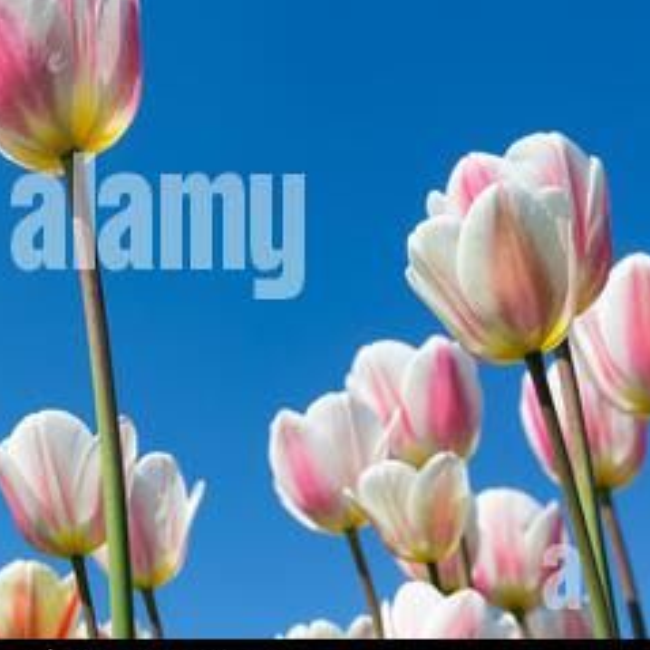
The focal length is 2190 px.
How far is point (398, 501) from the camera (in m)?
0.791
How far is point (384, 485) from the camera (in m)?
0.794
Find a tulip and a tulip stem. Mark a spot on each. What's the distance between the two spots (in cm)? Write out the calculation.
Tulip: pixel (53, 118), depth ≈ 61.3 cm
Tulip stem: pixel (104, 398), depth ≈ 54.1 cm
Difference in the image plane ≈ 7.6 cm
Depth difference = 61.3 - 54.1 = 7.2 cm
Distance = √(difference in the image plane² + depth difference²) = √(7.6² + 7.2²) = 10.5 cm
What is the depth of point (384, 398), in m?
0.909
